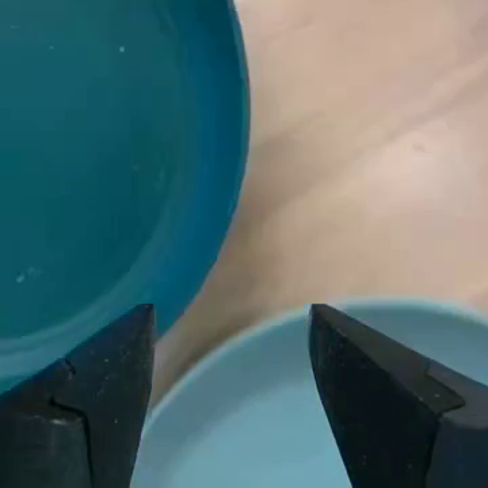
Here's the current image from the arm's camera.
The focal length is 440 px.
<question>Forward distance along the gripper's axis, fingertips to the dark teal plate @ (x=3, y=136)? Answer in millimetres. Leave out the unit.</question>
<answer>67</answer>
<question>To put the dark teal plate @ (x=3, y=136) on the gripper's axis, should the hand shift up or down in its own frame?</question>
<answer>up</answer>
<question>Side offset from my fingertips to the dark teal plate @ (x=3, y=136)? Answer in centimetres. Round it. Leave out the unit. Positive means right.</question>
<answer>-8</answer>
